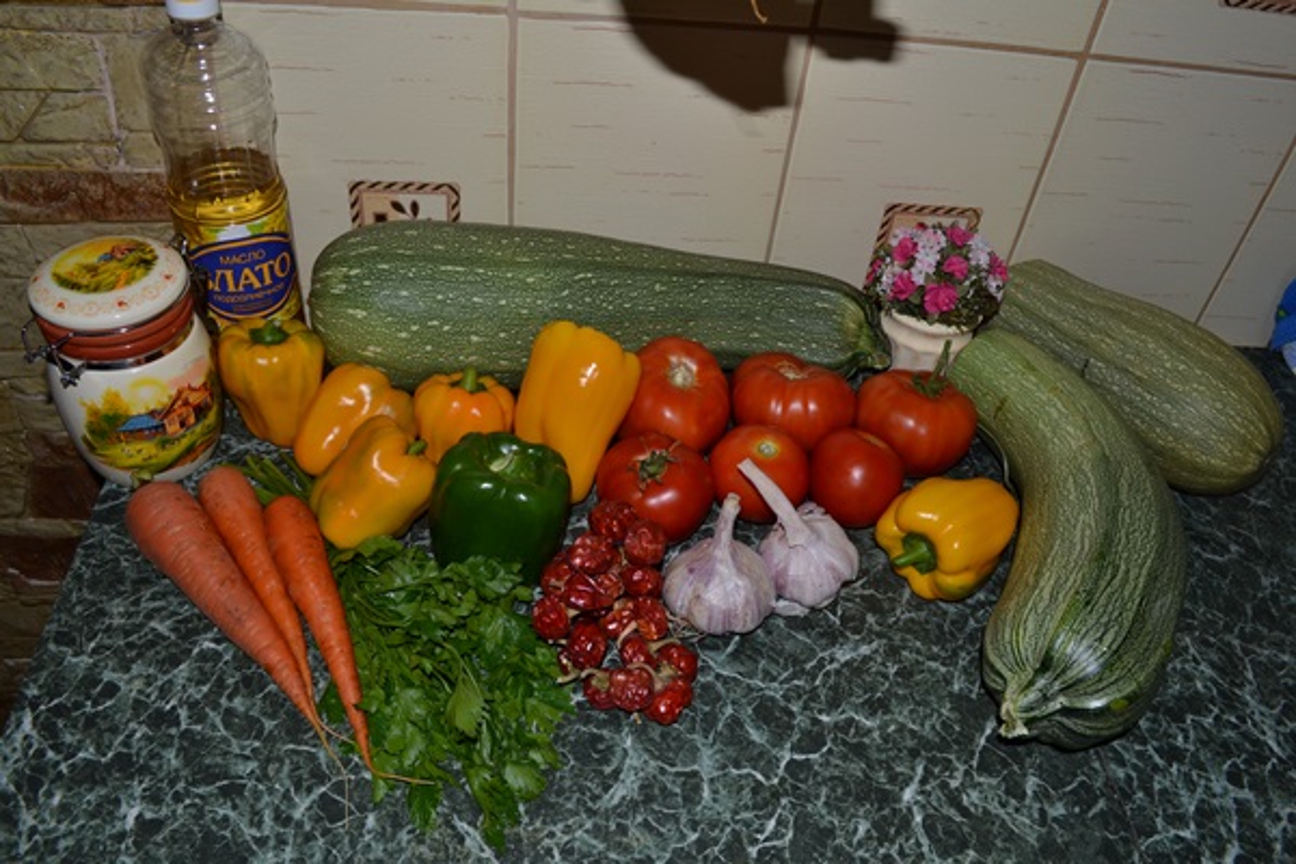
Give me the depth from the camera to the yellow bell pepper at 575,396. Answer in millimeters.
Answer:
Approximately 1007 mm.
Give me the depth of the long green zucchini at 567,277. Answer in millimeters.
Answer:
Approximately 1045 mm.
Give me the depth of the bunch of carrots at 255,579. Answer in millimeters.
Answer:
Approximately 955 mm.
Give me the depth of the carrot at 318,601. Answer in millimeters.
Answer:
Approximately 941 mm.
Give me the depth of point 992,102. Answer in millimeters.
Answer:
Approximately 1056 mm.
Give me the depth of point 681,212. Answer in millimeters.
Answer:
Approximately 1093 mm.
